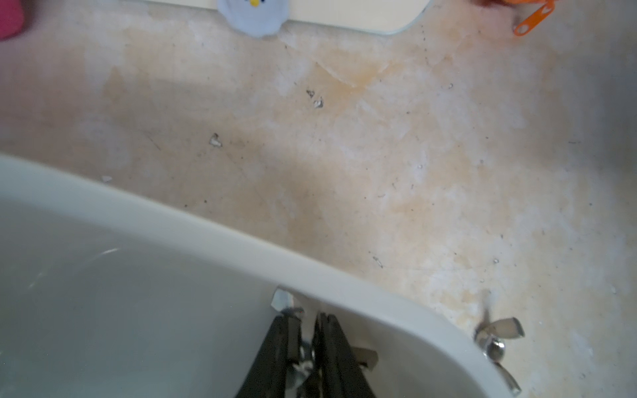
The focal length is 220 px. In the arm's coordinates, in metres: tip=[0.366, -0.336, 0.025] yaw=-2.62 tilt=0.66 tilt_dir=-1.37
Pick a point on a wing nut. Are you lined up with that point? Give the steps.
Wing nut: pixel (303, 366)
Where the gripper would land if it went straight down: (310, 325)
Gap right in the image ≈ -0.007 m
Gap up in the image ≈ -0.005 m
Image right, in the arm's axes = (cos(yaw), sin(yaw)) = (cos(-2.62), sin(-2.62)) = (-0.867, -0.498)
Image up, in the arm's axes = (-sin(yaw), cos(yaw)) = (0.498, -0.867)
Move = gap right · image right + gap up · image up = -0.007 · (-0.867, -0.498) + (-0.005) · (0.498, -0.867) = (0.004, 0.008) m
New position = tip + move = (0.366, -0.336) + (0.004, 0.008) = (0.370, -0.328) m
Distance to move = √(0.004² + 0.008²) = 0.009 m
Lined up (within 0.02 m)? 0.009 < 0.02, so yes
